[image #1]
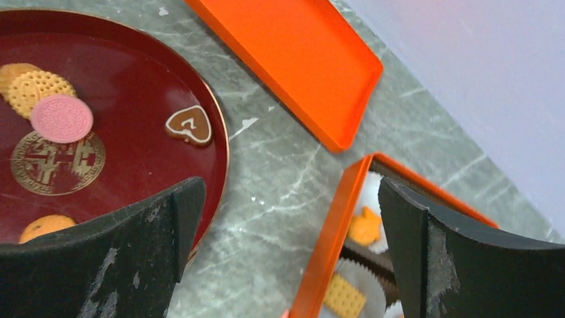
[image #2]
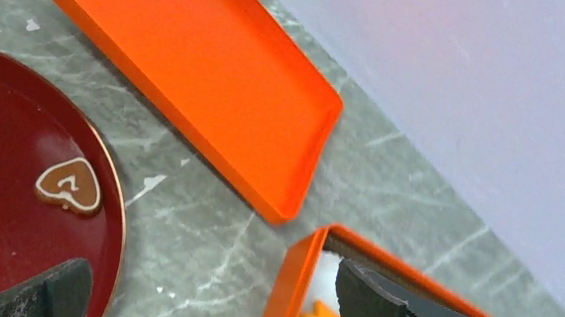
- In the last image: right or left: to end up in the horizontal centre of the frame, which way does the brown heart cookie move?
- right
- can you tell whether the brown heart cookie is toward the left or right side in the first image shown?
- left
